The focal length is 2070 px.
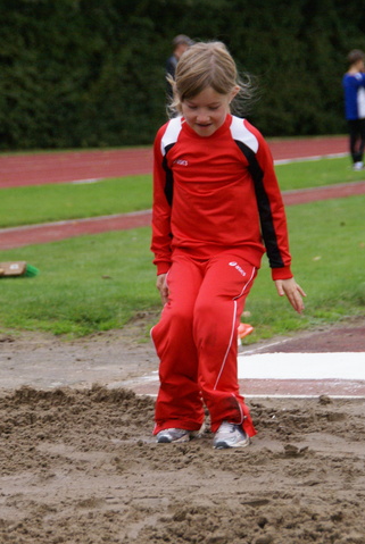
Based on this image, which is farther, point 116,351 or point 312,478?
point 116,351

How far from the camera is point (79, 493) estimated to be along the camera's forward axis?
25.1 ft

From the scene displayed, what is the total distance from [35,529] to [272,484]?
1171 mm

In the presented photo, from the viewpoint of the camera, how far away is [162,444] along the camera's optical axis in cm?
899

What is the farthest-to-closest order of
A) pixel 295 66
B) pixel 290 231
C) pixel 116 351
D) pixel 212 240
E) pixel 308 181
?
pixel 295 66 → pixel 308 181 → pixel 290 231 → pixel 116 351 → pixel 212 240

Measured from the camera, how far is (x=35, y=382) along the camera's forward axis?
1149 cm

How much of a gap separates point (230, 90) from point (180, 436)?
155 centimetres

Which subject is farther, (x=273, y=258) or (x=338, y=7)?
(x=338, y=7)

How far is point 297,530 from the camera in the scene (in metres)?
6.59

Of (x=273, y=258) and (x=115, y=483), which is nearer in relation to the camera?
(x=115, y=483)

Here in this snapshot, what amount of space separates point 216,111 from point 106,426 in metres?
1.60

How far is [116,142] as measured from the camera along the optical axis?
64757 millimetres

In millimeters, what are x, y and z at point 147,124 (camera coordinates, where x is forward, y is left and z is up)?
(65648, 1119, 4690)

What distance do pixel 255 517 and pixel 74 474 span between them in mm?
1480

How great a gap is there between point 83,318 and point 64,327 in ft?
1.52

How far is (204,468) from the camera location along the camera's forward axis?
8223 millimetres

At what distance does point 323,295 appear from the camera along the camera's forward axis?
15560mm

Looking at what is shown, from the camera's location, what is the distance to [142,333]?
46.1ft

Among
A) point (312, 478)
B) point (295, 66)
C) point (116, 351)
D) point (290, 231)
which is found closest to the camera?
point (312, 478)

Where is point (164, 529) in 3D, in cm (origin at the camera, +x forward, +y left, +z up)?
(677, 6, -85)

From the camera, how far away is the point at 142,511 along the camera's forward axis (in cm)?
716

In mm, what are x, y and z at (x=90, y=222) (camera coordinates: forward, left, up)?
(26602, 1186, 644)

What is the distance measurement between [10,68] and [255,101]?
51.0 m
